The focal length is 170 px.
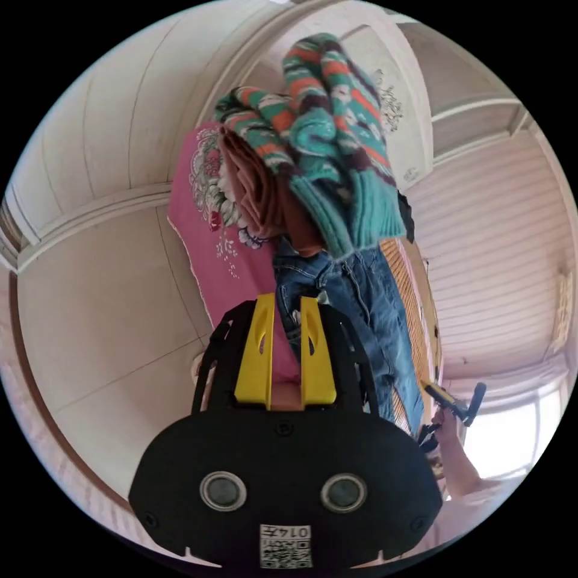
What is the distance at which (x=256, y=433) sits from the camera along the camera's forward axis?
0.141ft

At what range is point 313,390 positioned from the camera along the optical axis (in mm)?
63

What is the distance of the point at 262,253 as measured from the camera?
0.247 m

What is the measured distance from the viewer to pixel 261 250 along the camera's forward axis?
0.807 feet

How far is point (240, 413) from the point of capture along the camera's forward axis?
0.159ft

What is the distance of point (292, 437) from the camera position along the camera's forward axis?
4.2cm

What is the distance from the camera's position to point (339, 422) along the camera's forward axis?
0.046 m

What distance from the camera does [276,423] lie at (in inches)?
1.82

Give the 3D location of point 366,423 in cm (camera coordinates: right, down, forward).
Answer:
(2.7, 4.5, 4.5)

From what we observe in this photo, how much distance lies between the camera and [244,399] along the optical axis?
0.060 m
